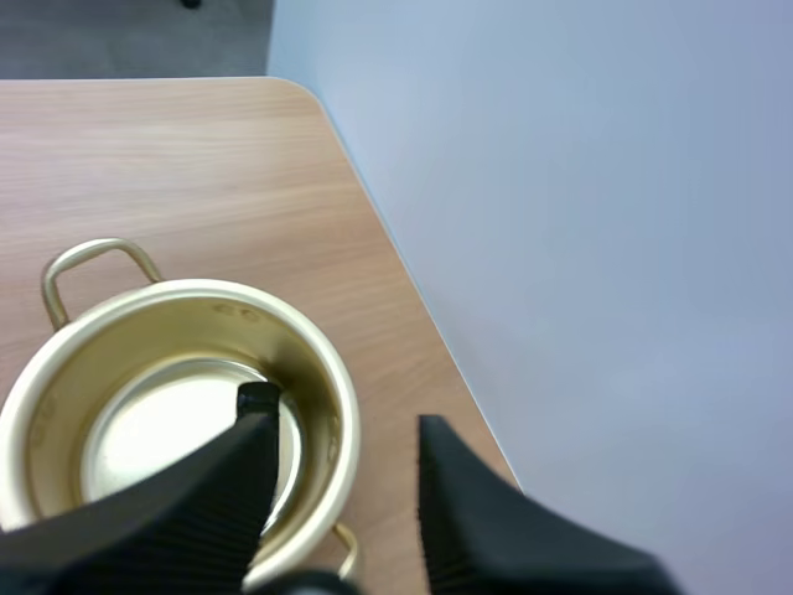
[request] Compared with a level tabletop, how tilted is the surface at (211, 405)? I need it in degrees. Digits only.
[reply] 2
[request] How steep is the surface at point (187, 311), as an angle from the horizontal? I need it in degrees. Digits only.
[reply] 81
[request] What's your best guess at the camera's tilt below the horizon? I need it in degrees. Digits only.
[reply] 54
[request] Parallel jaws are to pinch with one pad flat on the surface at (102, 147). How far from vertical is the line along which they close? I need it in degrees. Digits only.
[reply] 0
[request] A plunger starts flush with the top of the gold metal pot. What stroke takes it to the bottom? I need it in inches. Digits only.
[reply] 2.7
